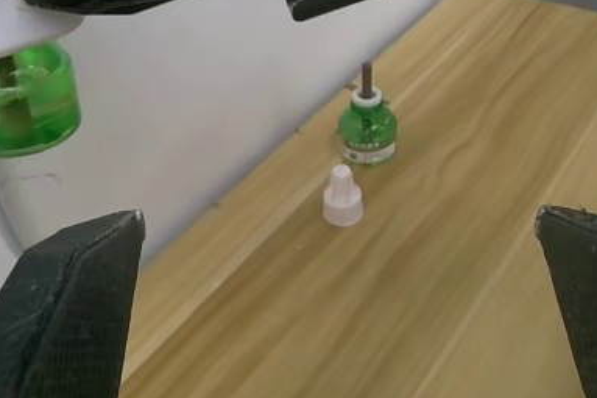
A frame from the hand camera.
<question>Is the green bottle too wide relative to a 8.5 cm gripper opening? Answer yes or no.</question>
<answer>No</answer>
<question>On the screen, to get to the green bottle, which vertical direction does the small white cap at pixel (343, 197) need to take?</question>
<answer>up</answer>
